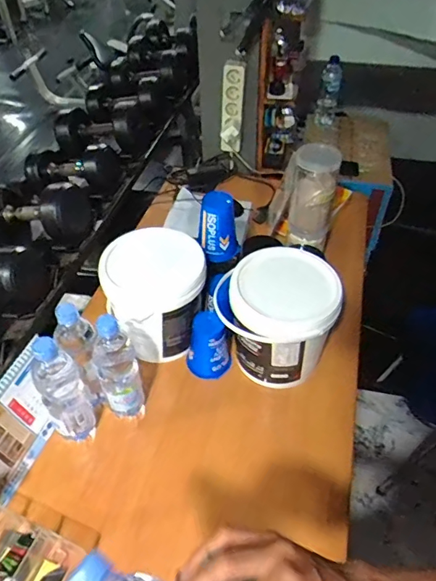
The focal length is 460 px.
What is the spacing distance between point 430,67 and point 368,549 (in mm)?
1959

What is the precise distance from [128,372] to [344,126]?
5.315 feet

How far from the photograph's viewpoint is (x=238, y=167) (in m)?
1.529

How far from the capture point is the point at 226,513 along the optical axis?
72.9 cm

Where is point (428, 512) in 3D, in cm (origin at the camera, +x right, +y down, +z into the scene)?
(69.9, 73.7, 153.6)

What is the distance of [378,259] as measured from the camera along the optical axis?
1688mm

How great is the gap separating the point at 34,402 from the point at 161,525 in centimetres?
29.9

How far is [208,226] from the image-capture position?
88.7 centimetres

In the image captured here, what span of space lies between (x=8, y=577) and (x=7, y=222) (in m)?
0.805

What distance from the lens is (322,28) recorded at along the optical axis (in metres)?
2.170

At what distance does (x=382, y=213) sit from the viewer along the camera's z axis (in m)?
1.549

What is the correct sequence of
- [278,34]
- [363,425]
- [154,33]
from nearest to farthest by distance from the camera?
1. [278,34]
2. [363,425]
3. [154,33]

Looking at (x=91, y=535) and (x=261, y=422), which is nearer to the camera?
(x=91, y=535)

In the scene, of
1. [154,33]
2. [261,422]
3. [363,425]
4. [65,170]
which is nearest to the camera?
[261,422]

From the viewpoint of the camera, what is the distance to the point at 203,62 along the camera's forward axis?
1.413 meters

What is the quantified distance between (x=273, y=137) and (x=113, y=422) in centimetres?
117.6

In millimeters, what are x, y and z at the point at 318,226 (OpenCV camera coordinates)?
(245, -155, 1112)

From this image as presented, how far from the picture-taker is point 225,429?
38.15 inches

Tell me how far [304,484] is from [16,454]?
47.8 cm

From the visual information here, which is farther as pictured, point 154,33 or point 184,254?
point 154,33

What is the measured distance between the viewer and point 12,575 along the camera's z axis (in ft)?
2.166

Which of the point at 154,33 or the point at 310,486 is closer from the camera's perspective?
the point at 310,486

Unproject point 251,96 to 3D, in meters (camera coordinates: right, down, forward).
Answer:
(0.104, -0.615, 1.439)
